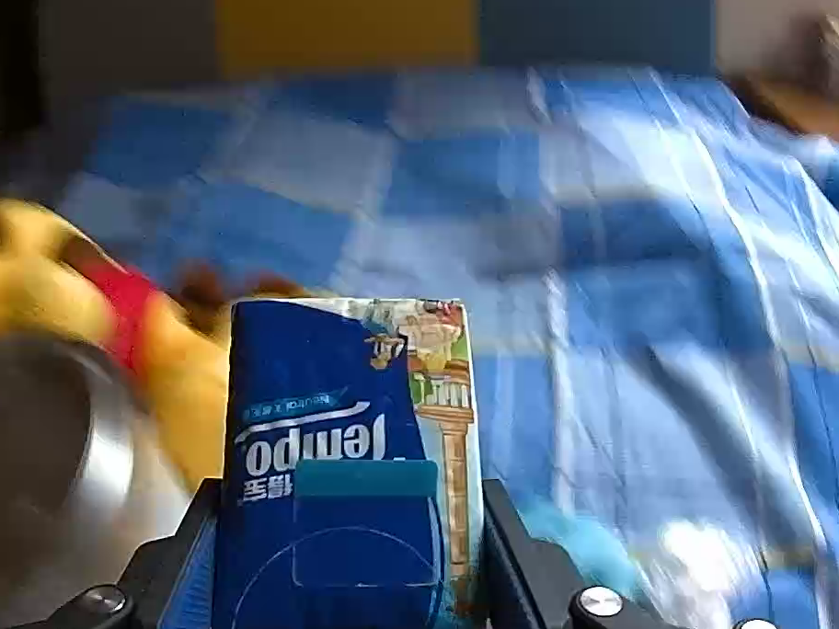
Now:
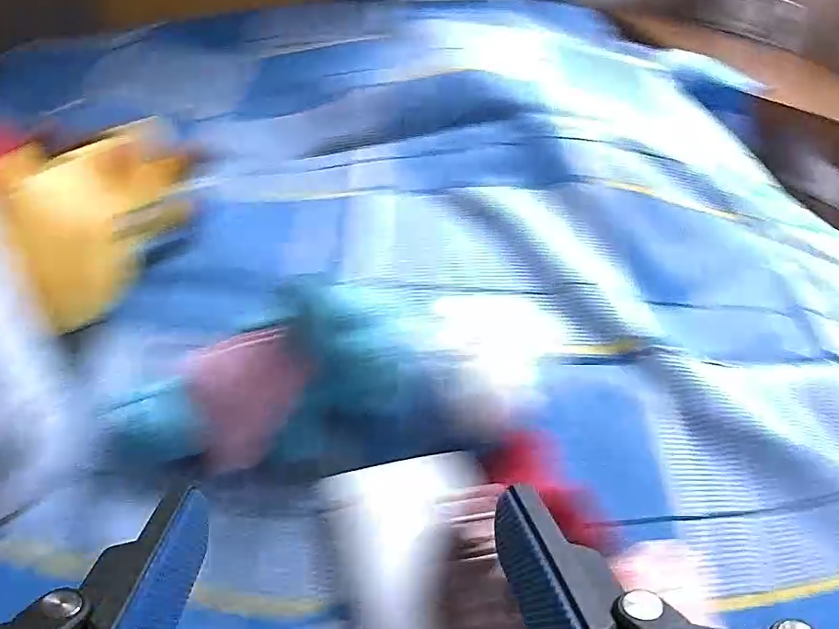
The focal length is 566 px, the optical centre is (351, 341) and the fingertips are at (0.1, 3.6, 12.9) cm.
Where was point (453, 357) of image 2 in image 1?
[664, 573]
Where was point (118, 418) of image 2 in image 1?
out of view
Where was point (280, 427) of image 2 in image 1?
out of view
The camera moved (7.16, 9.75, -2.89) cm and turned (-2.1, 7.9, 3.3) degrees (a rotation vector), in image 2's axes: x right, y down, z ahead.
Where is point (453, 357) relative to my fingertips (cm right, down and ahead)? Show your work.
In image 1: (664, 573)
Lens distortion: too large to triangulate
Depth ~ 25.8 cm
Right of the camera = (x - centre x) * depth / focal length = (453 - 351) * 25.8 / 566 = 4.6 cm
Down from the camera = (y - centre y) * depth / focal length = (357 - 341) * 25.8 / 566 = 0.7 cm
From the fingertips = (right, down, depth) - fingertips = (4.6, 0.7, 25.8) - (0.1, 3.6, 12.9) = (4.5, -2.9, 12.9) cm
Is that point where the fingertips would close? no
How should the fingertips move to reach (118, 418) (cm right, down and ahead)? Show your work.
In image 1: out of view, so can't triangulate
Depth ~ 25.4 cm
Right of the camera ~ -11.2 cm
Down from the camera ~ 3.7 cm
From the fingertips = (right, down, depth) - fingertips = (-11.2, 3.7, 25.4) - (0.1, 3.6, 12.9) = (-11.3, 0.1, 12.5) cm
Is that point where the fingertips would close? no
